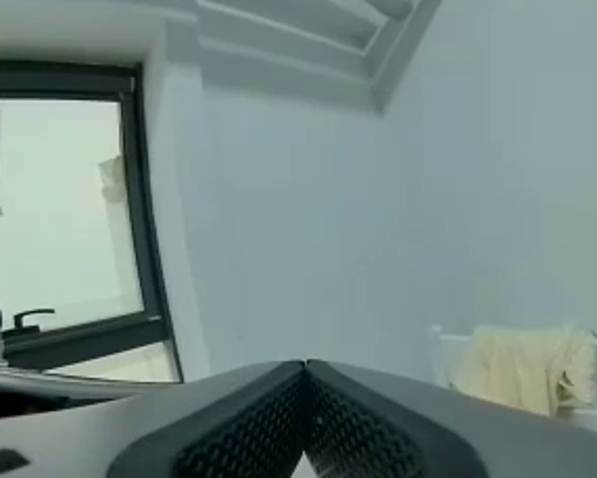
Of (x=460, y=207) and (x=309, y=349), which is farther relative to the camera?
(x=460, y=207)

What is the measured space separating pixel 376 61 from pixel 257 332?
1359 mm

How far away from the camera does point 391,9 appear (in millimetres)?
1193

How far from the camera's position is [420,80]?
4.070 feet

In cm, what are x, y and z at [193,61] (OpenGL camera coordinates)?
(-31.2, 51.4, -81.4)

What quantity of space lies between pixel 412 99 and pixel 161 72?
1051 millimetres

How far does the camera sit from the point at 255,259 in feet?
3.021

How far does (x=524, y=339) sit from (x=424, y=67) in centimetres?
122.1

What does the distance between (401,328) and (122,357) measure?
3.482ft

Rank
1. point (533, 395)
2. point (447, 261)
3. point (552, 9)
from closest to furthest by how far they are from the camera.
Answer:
1. point (533, 395)
2. point (552, 9)
3. point (447, 261)

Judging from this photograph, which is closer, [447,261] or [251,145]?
[251,145]

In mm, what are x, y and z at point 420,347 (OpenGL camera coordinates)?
(551, -502, -1360)

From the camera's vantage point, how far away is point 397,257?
134.2cm

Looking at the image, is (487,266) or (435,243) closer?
(487,266)

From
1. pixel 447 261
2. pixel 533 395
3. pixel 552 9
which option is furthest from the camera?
pixel 447 261

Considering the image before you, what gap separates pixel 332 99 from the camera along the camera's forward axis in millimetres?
1248

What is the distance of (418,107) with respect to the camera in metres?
1.275

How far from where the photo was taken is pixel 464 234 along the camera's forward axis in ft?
3.986

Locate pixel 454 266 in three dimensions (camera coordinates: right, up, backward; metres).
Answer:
(0.665, -0.124, -1.272)

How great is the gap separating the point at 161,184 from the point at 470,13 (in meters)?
1.337

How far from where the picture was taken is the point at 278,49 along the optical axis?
3.626ft

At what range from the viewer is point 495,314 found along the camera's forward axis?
115.3 cm

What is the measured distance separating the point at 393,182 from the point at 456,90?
492 mm
